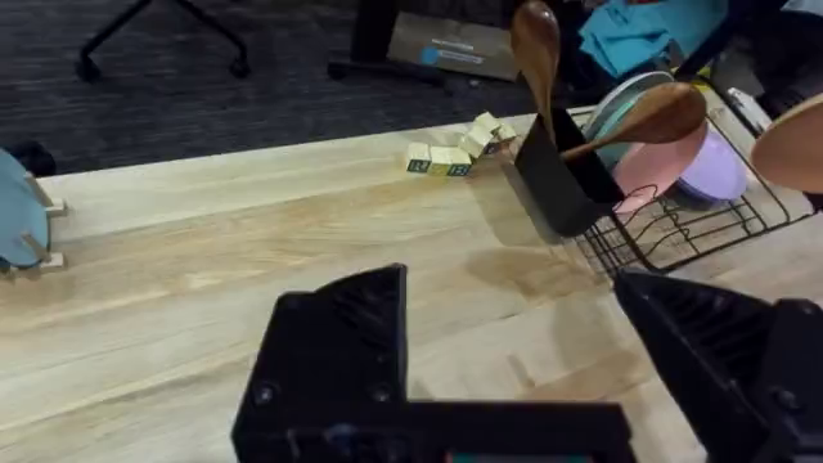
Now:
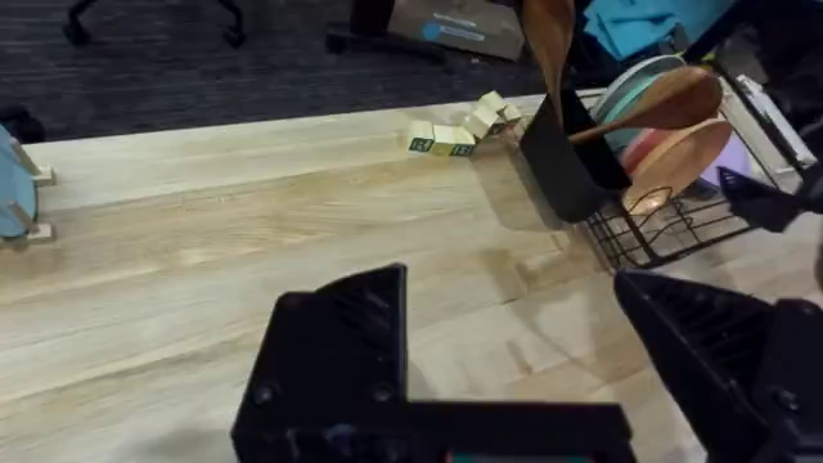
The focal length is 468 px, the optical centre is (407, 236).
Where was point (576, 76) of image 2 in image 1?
[573, 94]
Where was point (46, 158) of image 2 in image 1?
[59, 190]
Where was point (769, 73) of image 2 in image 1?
[765, 85]
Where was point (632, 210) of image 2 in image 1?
[627, 222]
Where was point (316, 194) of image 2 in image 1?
[318, 217]
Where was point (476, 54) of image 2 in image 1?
[475, 76]
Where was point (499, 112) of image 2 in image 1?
[493, 132]
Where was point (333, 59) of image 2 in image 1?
[335, 86]
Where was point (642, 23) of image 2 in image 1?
[637, 40]
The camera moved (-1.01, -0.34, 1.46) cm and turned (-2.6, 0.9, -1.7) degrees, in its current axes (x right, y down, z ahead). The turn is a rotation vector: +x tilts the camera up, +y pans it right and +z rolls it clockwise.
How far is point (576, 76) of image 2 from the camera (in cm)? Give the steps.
Same point in image 1: (573, 94)
Lens distortion: small
With the camera's turn undone = (573, 94) rotated by (2.6, -0.9, 1.7) degrees = (572, 76)
Shift in x = 572 − 576 = -4 px, too small to triangulate
Depth ≈ 215.6 cm
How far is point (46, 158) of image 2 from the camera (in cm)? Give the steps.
Same point in image 1: (59, 190)
Lens distortion: small
With the camera's turn undone = (59, 190) rotated by (2.6, -0.9, 1.7) degrees = (47, 157)
Shift in x = 47 − 46 = 1 px, too small to triangulate
Depth ≈ 51.1 cm
